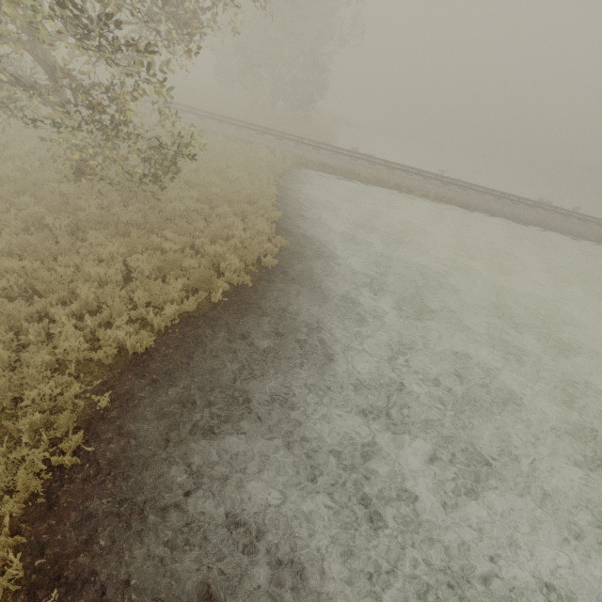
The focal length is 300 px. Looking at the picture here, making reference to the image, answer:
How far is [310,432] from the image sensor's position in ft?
19.7

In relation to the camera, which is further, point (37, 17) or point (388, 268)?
point (388, 268)

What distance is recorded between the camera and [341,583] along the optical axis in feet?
14.4

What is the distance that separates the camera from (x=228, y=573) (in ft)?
13.6

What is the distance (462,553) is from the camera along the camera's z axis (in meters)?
5.05

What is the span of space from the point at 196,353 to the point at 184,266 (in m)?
2.93

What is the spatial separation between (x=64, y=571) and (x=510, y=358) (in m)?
11.3

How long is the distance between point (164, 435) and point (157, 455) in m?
0.34

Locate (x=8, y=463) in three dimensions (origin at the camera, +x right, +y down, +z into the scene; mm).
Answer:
(-4162, 2312, 4289)

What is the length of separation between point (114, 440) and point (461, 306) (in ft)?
37.0

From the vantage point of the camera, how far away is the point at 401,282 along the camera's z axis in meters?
11.5

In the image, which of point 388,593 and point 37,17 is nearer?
point 388,593

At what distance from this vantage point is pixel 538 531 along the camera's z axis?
18.5ft

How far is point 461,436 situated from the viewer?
682 cm

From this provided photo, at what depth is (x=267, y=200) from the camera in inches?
528

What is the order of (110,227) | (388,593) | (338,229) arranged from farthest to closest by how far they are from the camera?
(338,229), (110,227), (388,593)

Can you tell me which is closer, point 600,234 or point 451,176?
point 600,234

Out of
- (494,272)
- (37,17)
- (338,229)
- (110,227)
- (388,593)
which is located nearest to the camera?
(388,593)

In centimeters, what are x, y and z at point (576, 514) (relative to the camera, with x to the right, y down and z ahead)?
(556, 432, 608)

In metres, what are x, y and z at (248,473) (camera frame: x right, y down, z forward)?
(-0.90, 2.96, 5.16)
